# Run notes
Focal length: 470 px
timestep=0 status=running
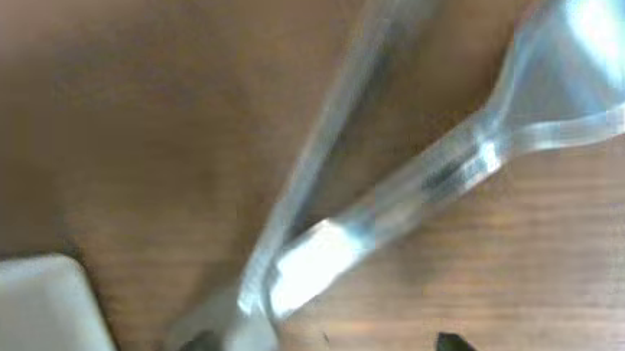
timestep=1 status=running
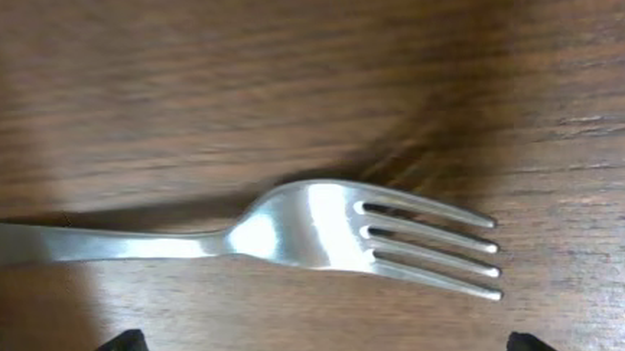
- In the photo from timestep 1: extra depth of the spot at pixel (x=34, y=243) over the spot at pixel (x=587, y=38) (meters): 0.079
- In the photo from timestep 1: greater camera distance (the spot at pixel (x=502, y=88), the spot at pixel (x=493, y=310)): spot at pixel (x=493, y=310)
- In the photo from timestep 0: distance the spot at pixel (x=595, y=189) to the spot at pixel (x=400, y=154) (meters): 0.039
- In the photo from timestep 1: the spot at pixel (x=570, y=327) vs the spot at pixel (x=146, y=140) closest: spot at pixel (x=570, y=327)
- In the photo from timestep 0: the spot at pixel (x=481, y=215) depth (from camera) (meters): 0.100
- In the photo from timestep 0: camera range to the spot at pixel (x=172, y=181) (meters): 0.133
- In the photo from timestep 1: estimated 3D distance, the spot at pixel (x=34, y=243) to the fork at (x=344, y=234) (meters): 0.116
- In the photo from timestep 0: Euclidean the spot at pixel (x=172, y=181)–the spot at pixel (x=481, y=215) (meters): 0.083
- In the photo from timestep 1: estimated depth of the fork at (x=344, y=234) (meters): 0.121
